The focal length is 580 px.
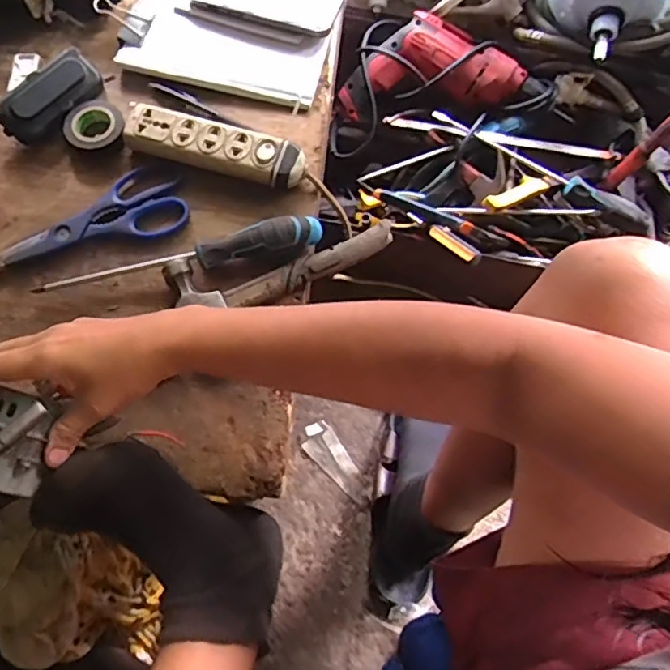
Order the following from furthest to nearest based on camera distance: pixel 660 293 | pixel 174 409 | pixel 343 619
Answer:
1. pixel 343 619
2. pixel 174 409
3. pixel 660 293

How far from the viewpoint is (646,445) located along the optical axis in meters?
0.288

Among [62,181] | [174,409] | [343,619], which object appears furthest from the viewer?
[343,619]

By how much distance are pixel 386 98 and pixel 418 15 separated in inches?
4.44

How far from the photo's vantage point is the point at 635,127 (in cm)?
76.3

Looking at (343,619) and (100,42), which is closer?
(100,42)

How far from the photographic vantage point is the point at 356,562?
769 mm

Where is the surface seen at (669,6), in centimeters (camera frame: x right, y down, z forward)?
(41.8, -41.3, 70.4)

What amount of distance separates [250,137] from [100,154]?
15.5 centimetres

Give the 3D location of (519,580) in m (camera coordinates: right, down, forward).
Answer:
(0.143, 0.189, 0.482)

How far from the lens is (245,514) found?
49.4 cm

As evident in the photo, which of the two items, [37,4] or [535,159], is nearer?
[37,4]

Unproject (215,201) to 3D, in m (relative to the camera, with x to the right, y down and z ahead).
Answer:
(-0.118, -0.133, 0.551)

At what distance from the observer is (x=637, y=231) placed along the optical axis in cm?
76.1

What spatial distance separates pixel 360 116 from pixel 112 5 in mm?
355

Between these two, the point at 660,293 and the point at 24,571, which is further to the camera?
the point at 24,571

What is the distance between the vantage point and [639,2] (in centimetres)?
68.3

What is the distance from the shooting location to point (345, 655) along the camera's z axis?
741 mm

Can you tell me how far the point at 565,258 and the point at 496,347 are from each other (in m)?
0.141

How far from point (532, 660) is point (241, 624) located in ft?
0.716

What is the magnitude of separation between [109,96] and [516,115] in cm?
51.9

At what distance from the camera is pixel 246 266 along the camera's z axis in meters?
0.525

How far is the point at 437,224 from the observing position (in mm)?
758
